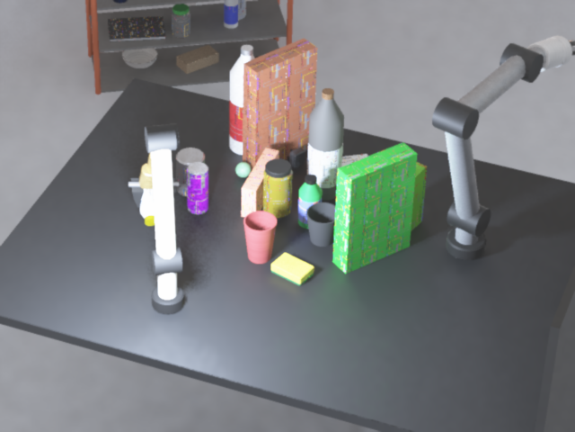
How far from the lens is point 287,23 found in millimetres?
6331

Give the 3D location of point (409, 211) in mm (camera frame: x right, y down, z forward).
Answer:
(300, -12, 4525)

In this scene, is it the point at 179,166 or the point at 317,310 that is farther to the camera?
the point at 179,166

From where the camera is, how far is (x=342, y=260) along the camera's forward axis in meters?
4.504

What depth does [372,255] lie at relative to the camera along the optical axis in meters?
4.535

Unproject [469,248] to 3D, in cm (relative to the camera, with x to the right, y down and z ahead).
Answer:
(45.1, 8.1, 454.7)

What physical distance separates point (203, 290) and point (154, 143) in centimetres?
47.2

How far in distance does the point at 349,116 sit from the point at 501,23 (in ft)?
2.754

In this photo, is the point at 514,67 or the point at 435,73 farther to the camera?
the point at 435,73

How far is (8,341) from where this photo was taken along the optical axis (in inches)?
211.26

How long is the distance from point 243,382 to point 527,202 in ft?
3.286

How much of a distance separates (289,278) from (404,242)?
1.039ft

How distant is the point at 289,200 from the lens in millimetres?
4660

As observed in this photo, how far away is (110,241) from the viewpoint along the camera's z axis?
15.062 ft

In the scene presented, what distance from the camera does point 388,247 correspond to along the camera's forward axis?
14.944 feet

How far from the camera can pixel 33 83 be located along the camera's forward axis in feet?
21.019
